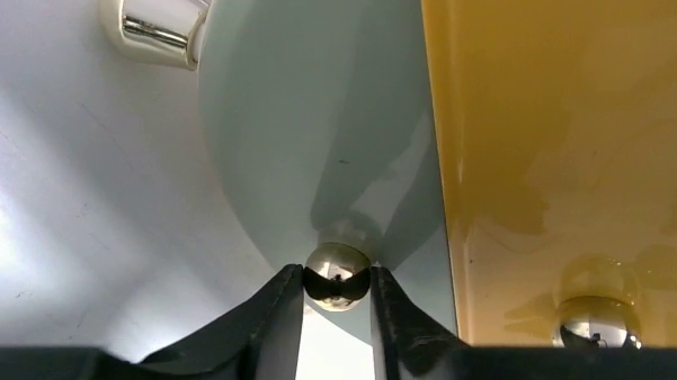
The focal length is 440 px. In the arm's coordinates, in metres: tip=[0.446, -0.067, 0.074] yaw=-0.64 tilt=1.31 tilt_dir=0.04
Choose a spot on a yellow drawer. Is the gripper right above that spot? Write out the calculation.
Yellow drawer: at (564, 120)
Spot straight below the gripper: (336, 275)
Offset right in the picture ~ -0.044 m (measured in the arm's xy plane; from this camera angle, the point appears right of the landing spot)
Offset up in the picture ~ 0.051 m
Picture right, in the arm's axes = (cos(yaw), sin(yaw)) = (cos(-0.64), sin(-0.64)) = (0.802, -0.597)
Picture up, in the arm's axes = (-sin(yaw), cos(yaw)) = (0.597, 0.802)
Move = offset right * picture right + offset up * picture up = -0.044 * (0.802, -0.597) + 0.051 * (0.597, 0.802) = (-0.005, 0.067) m
New position = tip + move = (0.446, -0.067) + (-0.005, 0.067) = (0.441, 0.000) m
Distance to move = sqrt((-0.005)**2 + 0.067**2) = 0.067 m
Lined up (within 0.02 m)? 0.067 >= 0.02, so no
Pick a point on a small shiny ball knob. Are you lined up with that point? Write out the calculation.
Small shiny ball knob: at (336, 272)
Spot straight below the gripper: (336, 275)
Offset right in the picture ~ -0.009 m
Offset up in the picture ~ 0.004 m
Picture right, in the arm's axes = (cos(yaw), sin(yaw)) = (cos(-0.64), sin(-0.64)) = (0.802, -0.597)
Picture up, in the arm's axes = (-sin(yaw), cos(yaw)) = (0.597, 0.802)
Move = offset right * picture right + offset up * picture up = -0.009 * (0.802, -0.597) + 0.004 * (0.597, 0.802) = (-0.005, 0.009) m
New position = tip + move = (0.446, -0.067) + (-0.005, 0.009) = (0.441, -0.058) m
Distance to move = sqrt((-0.005)**2 + 0.009**2) = 0.010 m
Lined up (within 0.02 m)? 0.010 < 0.02, so yes
